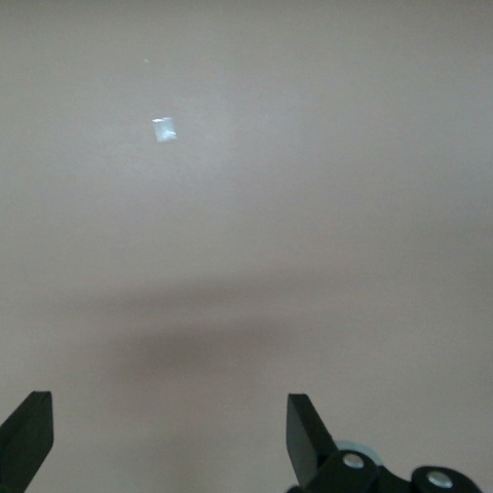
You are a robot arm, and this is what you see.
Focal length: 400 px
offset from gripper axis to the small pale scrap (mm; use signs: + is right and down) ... [-33, -195]
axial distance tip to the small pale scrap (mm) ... 390
